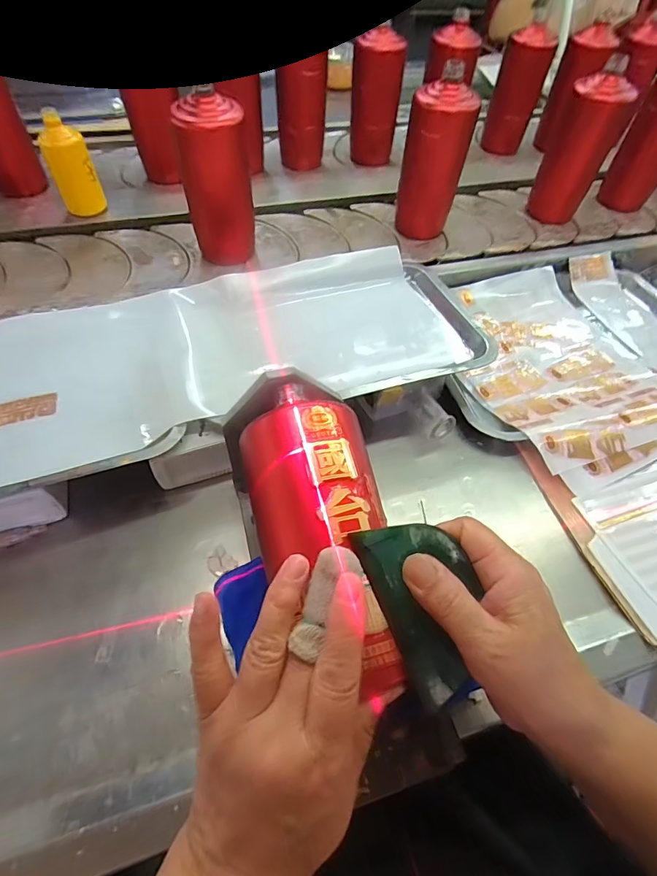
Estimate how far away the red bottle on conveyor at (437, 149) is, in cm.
57.6
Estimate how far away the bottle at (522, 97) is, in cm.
76.6
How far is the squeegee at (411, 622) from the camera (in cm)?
23.4
